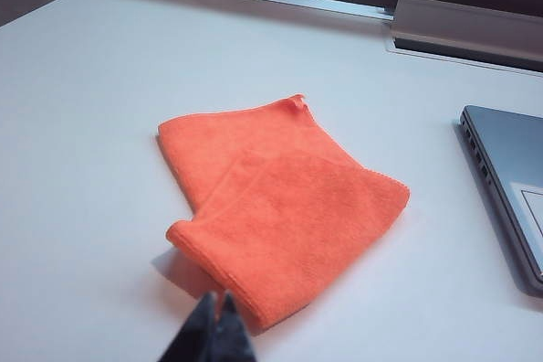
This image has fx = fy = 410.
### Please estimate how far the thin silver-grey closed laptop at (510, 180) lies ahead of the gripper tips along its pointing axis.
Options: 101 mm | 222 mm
222 mm

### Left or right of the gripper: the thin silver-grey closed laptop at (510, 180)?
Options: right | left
right

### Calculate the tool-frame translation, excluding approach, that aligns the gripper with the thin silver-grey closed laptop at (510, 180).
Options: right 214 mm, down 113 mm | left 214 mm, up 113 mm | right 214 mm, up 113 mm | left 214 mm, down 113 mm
right 214 mm, down 113 mm

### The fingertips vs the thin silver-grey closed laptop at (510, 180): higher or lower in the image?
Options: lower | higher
lower

